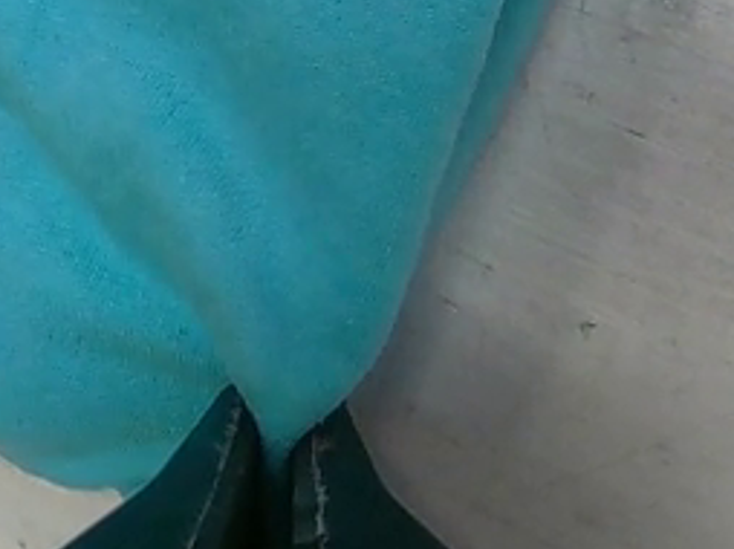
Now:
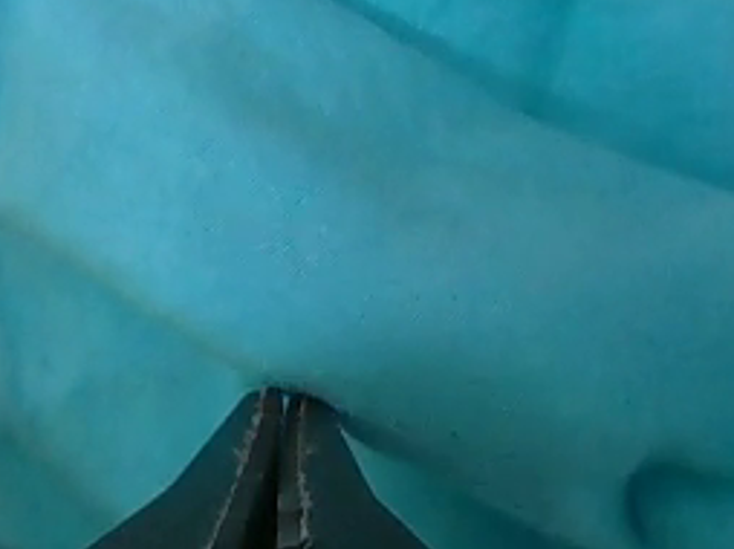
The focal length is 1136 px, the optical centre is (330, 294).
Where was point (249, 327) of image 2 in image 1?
moved
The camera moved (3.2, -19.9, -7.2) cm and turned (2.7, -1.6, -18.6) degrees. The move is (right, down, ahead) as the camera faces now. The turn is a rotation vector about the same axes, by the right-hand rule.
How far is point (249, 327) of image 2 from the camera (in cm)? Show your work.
In image 1: it moved, so can't triangulate
Depth ≈ 15.1 cm
